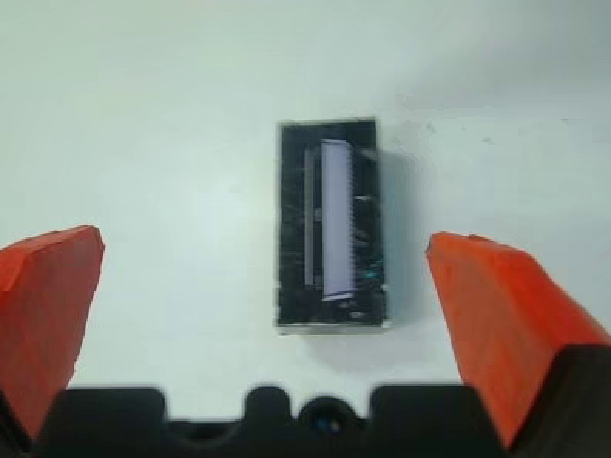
Of the pair pixel (349, 17) and pixel (593, 249), the one farther out is pixel (349, 17).
Comparing pixel (144, 10) and pixel (144, 301), the smaller distance from the camera belongs to pixel (144, 301).
The camera depth at pixel (99, 26) is 0.42 meters.
From the lens, pixel (270, 207) is about 0.30 meters away.
